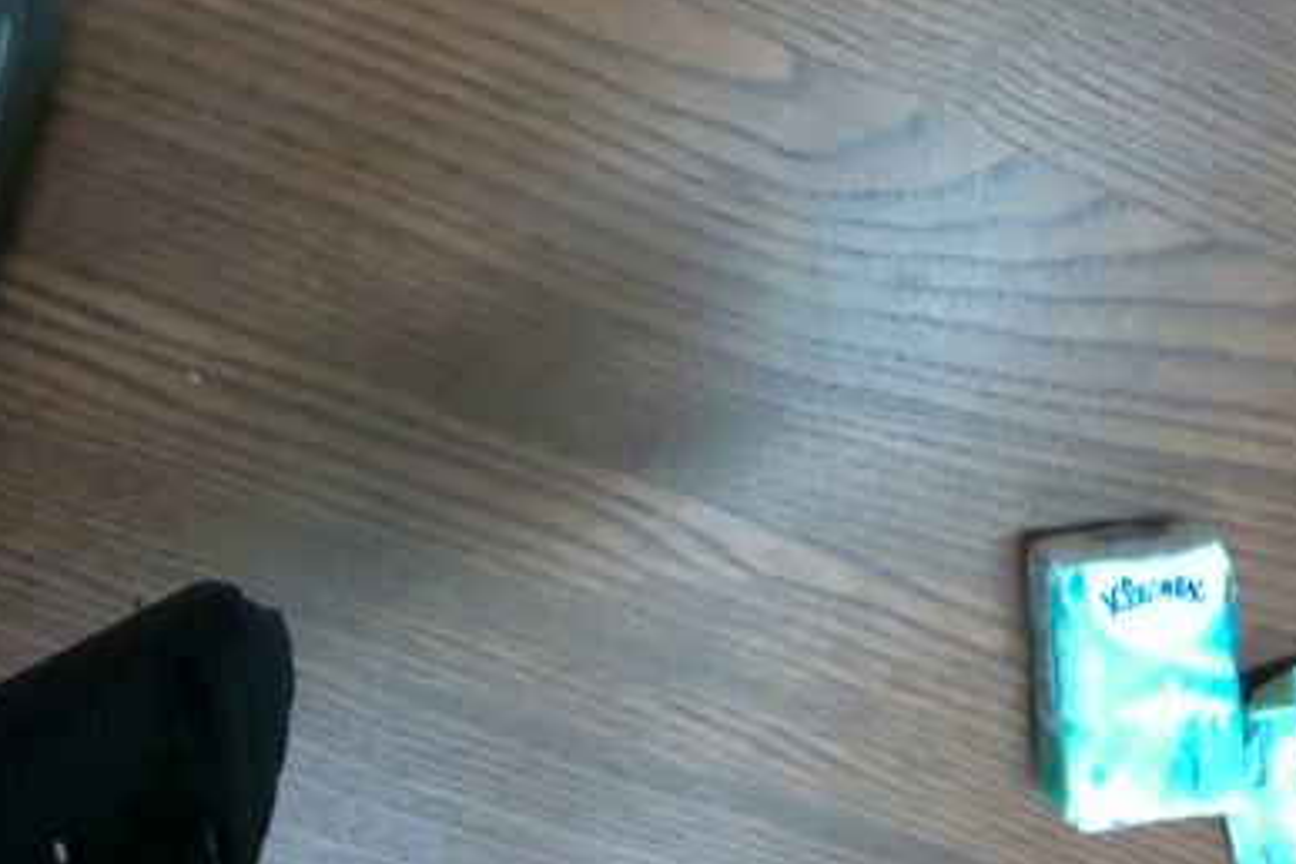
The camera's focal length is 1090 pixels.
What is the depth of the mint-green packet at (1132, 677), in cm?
28.9
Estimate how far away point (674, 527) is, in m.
0.297
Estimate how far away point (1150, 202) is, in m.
0.312
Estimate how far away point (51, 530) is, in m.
0.275
